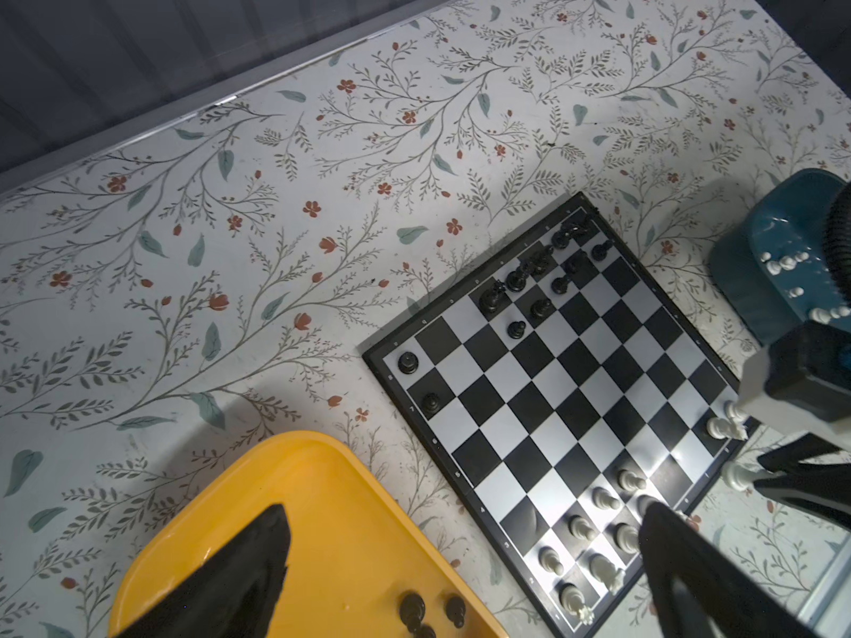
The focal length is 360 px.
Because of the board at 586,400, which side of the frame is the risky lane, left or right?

right

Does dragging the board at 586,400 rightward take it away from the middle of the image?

yes

